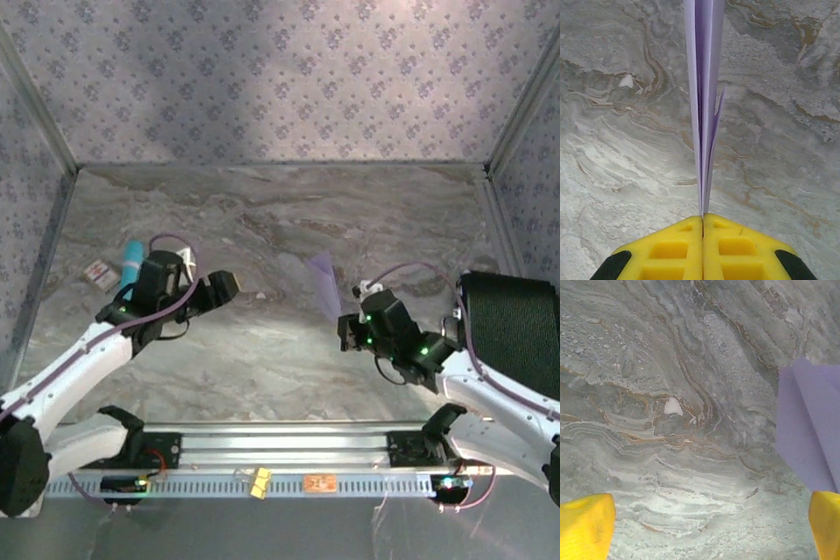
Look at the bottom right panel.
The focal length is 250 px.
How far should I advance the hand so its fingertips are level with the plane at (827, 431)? Approximately 15.1 centimetres.
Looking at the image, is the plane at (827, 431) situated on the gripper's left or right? Right.
